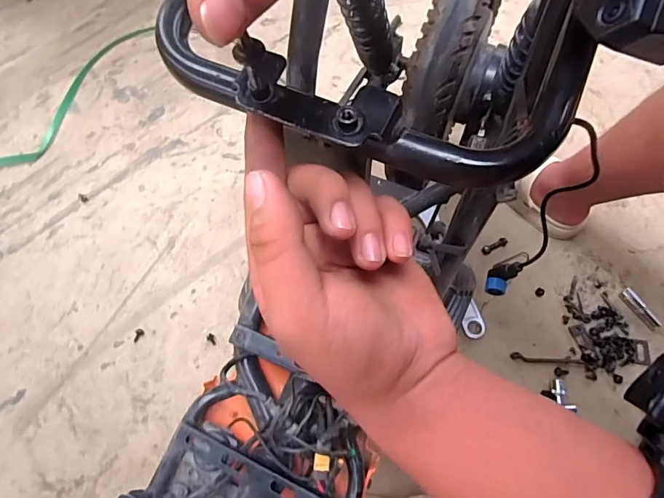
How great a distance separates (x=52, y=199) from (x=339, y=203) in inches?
36.90

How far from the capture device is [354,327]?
0.570 feet

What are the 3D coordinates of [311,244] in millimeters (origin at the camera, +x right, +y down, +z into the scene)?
(-10, -2, 213)

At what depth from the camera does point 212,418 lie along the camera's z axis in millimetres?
555

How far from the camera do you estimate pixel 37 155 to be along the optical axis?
962 millimetres

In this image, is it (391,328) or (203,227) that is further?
(203,227)

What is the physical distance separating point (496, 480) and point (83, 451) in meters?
0.769

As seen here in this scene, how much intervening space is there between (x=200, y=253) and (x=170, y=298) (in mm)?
104

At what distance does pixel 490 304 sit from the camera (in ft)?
2.623

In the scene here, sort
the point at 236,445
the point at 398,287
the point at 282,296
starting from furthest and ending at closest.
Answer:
1. the point at 236,445
2. the point at 398,287
3. the point at 282,296

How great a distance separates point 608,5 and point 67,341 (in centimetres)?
90.8

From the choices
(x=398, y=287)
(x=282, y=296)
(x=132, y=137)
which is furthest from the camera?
(x=132, y=137)

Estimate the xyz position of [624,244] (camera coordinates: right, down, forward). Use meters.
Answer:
(0.545, -0.009, 0.815)

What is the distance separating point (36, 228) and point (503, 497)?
997 mm

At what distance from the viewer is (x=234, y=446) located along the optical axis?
0.477 metres

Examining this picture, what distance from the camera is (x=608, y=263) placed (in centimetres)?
80.2

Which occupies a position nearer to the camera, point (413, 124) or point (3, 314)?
point (413, 124)

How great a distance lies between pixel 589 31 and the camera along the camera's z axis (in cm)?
19.0

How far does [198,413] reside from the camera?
19.45 inches

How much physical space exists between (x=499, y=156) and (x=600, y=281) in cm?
73.0

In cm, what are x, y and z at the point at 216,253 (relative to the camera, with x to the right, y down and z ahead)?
(-22.7, 0.8, 86.2)

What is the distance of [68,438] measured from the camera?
739 millimetres

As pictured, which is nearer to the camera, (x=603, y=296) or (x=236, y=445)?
(x=236, y=445)
